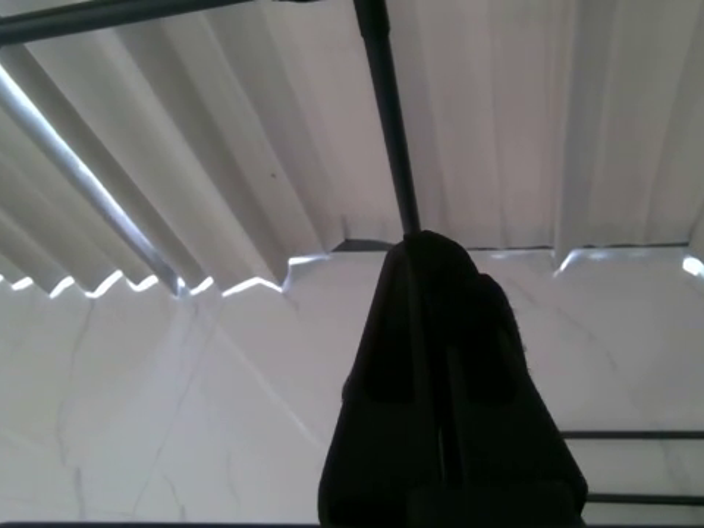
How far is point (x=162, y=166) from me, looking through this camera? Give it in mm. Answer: Approximately 1275 mm.
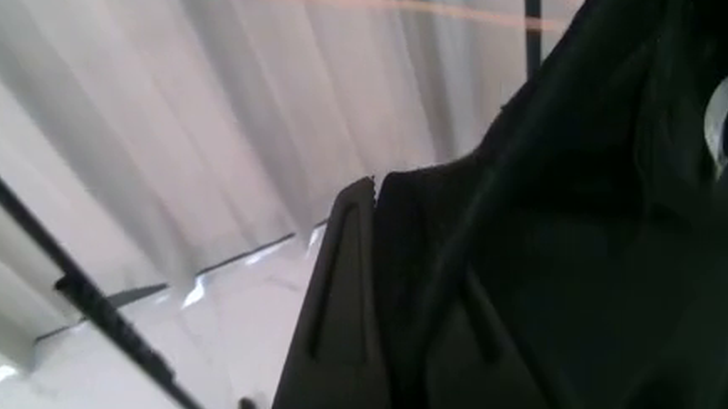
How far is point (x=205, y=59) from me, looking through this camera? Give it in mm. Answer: Approximately 1237 mm.
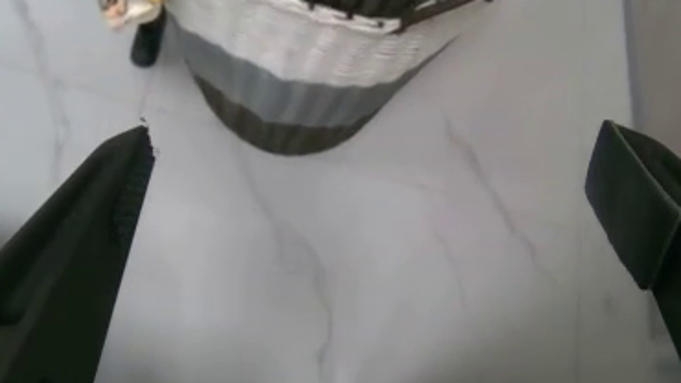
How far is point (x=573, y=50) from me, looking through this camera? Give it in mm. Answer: Approximately 1238 mm.
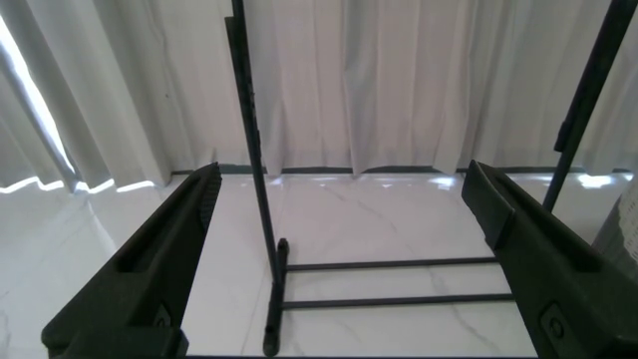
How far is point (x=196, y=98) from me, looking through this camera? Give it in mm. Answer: Approximately 1392 mm.
